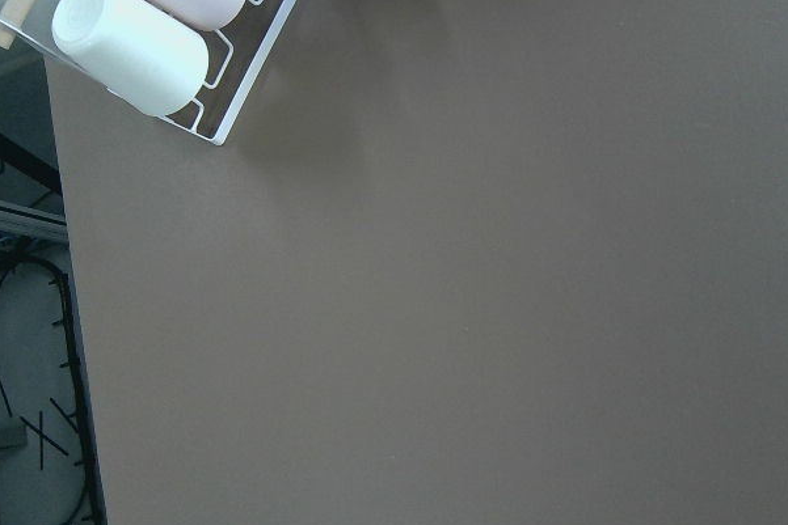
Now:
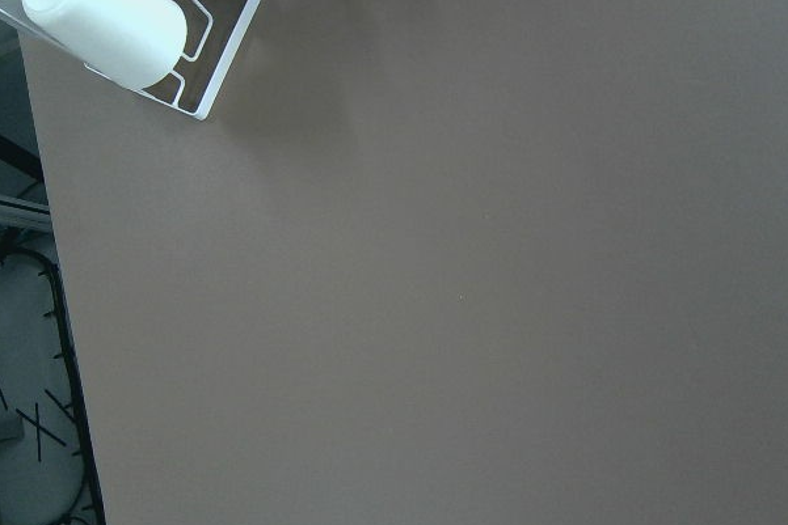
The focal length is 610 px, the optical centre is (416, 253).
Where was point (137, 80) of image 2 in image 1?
[159, 108]
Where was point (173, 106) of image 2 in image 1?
[192, 131]
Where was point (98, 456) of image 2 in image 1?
[105, 471]
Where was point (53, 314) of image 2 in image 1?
[61, 324]
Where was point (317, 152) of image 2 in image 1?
[330, 180]
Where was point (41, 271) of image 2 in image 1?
[51, 280]
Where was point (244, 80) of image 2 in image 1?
[261, 107]
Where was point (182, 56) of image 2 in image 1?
[204, 85]
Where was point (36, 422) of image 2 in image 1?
[39, 430]
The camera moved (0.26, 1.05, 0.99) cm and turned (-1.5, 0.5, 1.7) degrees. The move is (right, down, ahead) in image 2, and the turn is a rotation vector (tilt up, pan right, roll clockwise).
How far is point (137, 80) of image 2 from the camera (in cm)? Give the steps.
Same point in image 1: (159, 108)
Lens distortion: small
Corrected for the turn = (159, 108) rotated by (1.5, -0.5, -1.7) degrees = (147, 98)
Parallax in y = 98 - 80 = 18 px
Pixels from centre = 98 - 253 = -155 px
Depth = (focal length × move down - pixels from centre × move ahead) / parallax = (610 × 1.05 - (-155) × 0.99) / 18 = (640.5 - (-153.45)) / 18 = 793.95 / 18 = 44.1 cm
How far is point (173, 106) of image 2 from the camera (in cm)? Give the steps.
Same point in image 1: (192, 131)
Lens distortion: small
Corrected for the turn = (192, 131) rotated by (1.5, -0.5, -1.7) degrees = (181, 121)
Parallax in y = 121 - 106 = 15 px
Pixels from centre = 121 - 253 = -132 px
Depth = (focal length × move down - pixels from centre × move ahead) / parallax = (610 × 1.05 - (-132) × 0.99) / 15 = (640.5 - (-130.68)) / 15 = 771.18 / 15 = 51.4 cm
